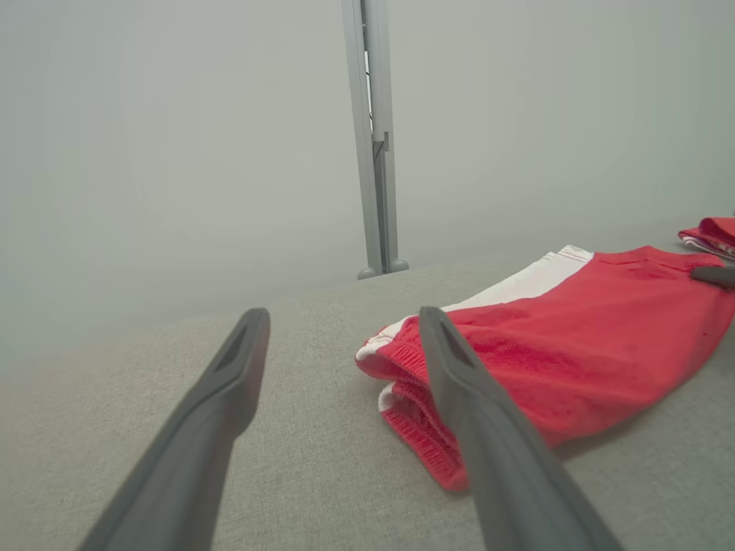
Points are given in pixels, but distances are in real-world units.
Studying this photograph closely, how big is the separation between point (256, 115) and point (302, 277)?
0.309 metres

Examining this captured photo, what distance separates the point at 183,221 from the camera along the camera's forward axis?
662 millimetres

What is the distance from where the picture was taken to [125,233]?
25.35 inches

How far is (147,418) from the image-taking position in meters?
0.263

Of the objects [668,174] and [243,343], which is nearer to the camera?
[243,343]

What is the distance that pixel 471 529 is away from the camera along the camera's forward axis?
0.579ft

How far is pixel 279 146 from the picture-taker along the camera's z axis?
2.164 feet

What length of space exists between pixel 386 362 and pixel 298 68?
56.9 centimetres

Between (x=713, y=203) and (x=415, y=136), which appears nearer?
(x=415, y=136)

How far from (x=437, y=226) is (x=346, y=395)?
0.602 m

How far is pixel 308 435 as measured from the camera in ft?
0.774

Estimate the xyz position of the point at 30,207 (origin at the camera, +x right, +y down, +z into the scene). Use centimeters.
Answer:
(-55.9, -11.4, 58.7)

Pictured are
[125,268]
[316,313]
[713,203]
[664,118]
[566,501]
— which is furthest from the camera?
[713,203]

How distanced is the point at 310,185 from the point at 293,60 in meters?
0.204

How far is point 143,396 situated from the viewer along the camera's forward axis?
29.0cm

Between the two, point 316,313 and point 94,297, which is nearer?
point 316,313

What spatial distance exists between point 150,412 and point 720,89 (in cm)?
121.5

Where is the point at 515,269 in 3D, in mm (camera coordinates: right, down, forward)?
(166, -6, 426)

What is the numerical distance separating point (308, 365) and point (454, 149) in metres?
0.593

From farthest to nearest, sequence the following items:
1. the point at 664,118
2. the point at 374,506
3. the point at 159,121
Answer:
the point at 664,118 > the point at 159,121 > the point at 374,506

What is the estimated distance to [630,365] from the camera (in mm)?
234

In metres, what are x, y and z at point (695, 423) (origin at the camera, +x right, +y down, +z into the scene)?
(0.196, 0.089, 0.220)

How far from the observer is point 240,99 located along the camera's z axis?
0.616 m
